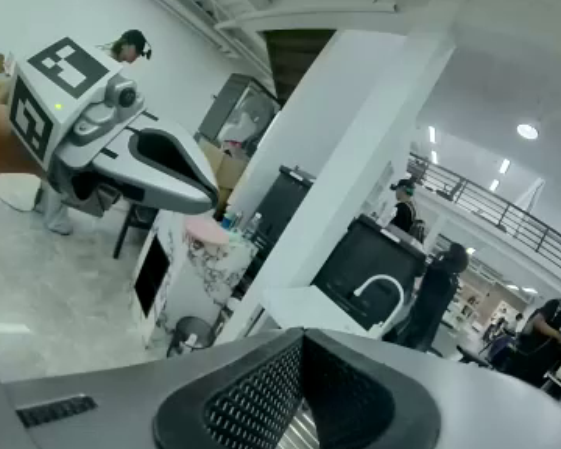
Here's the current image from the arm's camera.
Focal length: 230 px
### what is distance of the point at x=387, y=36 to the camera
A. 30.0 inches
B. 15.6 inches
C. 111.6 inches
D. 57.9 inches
D.

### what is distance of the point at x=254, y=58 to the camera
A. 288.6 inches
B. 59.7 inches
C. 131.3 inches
C.

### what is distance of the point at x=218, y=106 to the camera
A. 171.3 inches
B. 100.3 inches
B.

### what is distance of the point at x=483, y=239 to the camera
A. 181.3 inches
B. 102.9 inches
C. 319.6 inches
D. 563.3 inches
A.

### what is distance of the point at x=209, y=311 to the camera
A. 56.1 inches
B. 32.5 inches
A.

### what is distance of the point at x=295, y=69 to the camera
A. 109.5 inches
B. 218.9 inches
A.

